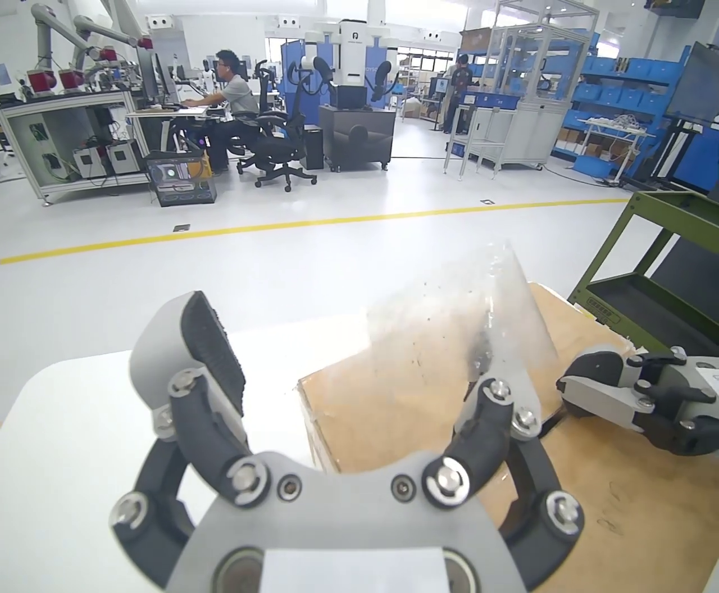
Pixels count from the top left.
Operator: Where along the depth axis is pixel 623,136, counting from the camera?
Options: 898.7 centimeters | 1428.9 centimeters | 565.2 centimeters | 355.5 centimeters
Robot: 355.5 centimeters
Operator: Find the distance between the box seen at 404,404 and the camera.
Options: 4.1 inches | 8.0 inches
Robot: 8.0 inches
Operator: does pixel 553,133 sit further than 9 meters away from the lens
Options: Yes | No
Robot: No
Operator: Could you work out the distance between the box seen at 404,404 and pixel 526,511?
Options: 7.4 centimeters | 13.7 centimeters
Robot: 13.7 centimeters
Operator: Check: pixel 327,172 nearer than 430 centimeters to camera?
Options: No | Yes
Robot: Yes
